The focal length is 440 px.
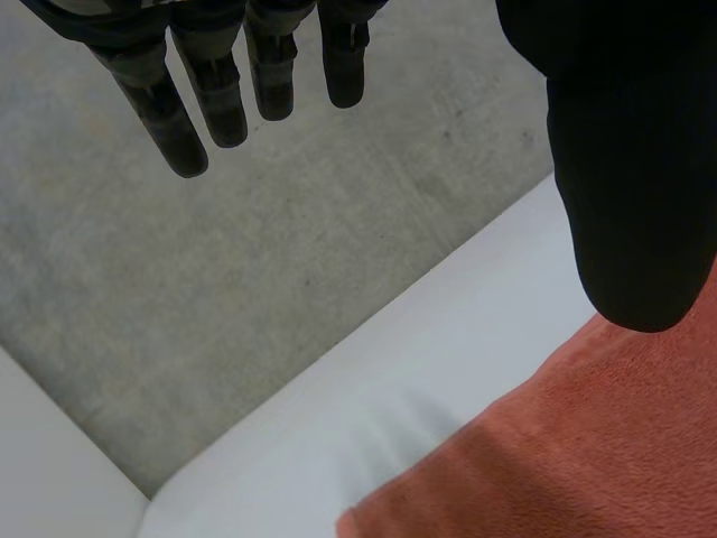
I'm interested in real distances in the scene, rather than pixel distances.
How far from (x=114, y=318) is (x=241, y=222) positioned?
0.214m

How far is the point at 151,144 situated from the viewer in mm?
587

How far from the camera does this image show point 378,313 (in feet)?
2.171

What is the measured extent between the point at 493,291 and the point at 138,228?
1.522 ft

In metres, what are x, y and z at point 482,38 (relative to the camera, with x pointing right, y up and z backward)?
(0.191, 0.365, -0.680)

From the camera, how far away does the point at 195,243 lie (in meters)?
0.608

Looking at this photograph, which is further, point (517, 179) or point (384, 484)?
point (517, 179)

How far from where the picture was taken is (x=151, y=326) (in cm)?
60.2

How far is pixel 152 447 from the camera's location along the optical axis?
614mm

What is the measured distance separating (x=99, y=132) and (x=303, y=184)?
0.273 metres

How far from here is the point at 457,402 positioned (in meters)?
0.338

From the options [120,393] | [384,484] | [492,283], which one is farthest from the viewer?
[120,393]

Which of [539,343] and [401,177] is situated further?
[401,177]

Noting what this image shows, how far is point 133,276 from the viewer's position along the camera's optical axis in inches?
23.33

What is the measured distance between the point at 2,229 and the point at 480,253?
0.619 meters

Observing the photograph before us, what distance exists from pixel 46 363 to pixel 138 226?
0.216m

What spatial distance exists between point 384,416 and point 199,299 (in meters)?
0.346

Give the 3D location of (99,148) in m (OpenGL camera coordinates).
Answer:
(-0.341, 0.163, -0.572)

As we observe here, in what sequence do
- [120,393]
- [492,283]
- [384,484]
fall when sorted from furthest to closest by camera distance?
[120,393] > [492,283] > [384,484]

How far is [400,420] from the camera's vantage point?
36.5cm

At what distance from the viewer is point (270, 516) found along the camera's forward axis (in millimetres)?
361

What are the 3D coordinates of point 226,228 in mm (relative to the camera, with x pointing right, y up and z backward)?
(-186, 63, -615)
